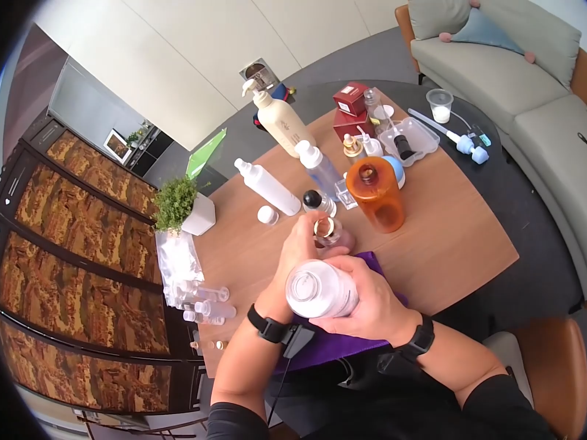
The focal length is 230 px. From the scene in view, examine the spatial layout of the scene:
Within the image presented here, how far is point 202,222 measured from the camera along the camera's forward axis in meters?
0.647

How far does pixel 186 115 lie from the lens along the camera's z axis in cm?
217.8

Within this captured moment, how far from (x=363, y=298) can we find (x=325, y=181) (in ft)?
0.787

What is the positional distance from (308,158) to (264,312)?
25.2 cm

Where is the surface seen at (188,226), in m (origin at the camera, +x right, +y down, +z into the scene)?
(-0.330, 0.020, 0.653)

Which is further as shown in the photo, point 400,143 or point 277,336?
point 400,143

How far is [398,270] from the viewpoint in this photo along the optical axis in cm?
33.8

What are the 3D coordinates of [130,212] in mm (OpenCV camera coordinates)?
(-1167, -44, 1291)

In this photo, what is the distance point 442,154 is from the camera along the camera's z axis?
367 mm

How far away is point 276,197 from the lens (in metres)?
0.452

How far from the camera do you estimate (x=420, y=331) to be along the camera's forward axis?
240mm

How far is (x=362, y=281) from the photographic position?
245mm

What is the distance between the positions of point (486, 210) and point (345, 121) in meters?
0.355

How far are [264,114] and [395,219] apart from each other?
33.9 cm

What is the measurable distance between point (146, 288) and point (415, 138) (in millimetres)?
1584

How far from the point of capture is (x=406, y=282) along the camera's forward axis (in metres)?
0.323

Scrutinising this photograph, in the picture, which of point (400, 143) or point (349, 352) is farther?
point (400, 143)

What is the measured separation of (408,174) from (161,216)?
615 millimetres

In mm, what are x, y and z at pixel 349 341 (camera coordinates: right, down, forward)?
(88, 202, 324)

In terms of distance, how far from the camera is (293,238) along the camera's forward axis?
0.341 meters
